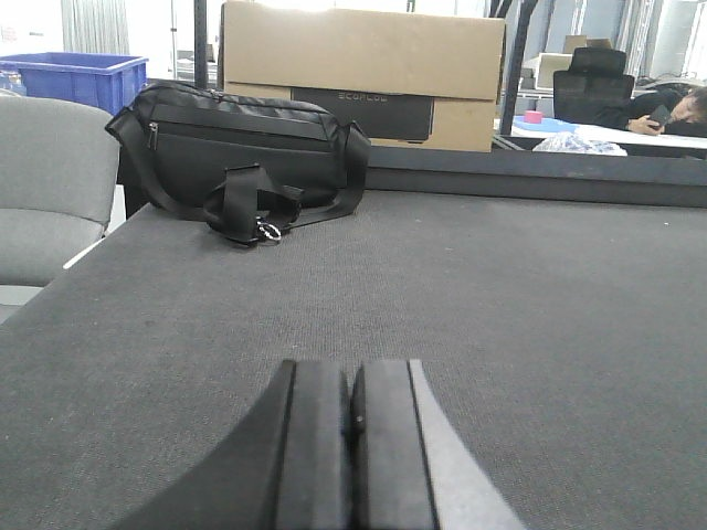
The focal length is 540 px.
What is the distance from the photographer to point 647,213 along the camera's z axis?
0.874m

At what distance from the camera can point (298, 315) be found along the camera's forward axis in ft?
1.589

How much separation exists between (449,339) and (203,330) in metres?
0.204

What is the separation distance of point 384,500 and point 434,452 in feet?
0.041

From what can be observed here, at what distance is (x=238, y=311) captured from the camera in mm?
482

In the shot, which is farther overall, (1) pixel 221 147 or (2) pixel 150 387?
(1) pixel 221 147

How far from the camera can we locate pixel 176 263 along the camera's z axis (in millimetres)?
583

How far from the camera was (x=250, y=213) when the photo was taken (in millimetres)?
621

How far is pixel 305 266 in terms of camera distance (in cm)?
58.9

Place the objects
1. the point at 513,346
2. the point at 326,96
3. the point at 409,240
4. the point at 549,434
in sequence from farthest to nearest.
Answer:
the point at 326,96 → the point at 409,240 → the point at 513,346 → the point at 549,434

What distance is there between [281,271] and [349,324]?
0.425 feet

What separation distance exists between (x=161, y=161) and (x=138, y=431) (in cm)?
47.5

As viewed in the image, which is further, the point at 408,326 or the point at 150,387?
the point at 408,326

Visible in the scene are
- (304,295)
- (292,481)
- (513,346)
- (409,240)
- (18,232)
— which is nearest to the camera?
(292,481)

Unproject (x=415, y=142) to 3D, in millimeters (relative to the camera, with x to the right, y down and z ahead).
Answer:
(127, -163, 907)

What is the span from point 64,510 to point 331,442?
0.863 feet

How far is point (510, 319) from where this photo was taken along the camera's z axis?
49.8 centimetres

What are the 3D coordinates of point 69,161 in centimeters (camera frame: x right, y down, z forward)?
(-53.8, -15.7, 109.4)

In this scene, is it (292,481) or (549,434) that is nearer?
(292,481)

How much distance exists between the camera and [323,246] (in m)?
0.652

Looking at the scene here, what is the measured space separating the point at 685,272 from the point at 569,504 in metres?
0.456

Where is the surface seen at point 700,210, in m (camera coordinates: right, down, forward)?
(0.604, -0.050, 0.914)

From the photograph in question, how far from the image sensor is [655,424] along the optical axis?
0.366m
